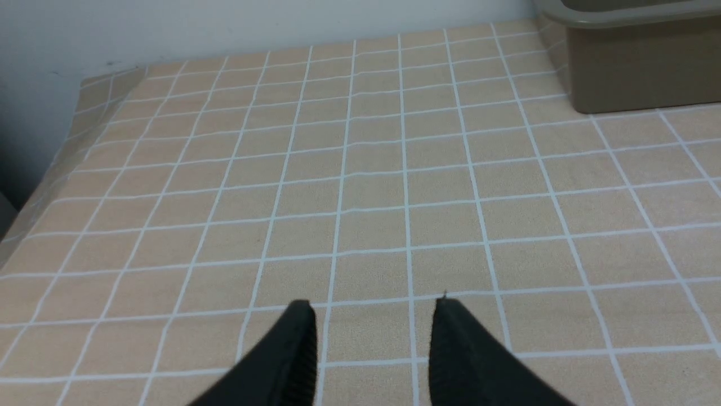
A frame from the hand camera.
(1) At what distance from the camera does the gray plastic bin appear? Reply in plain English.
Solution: 35.0 cm, roughly.
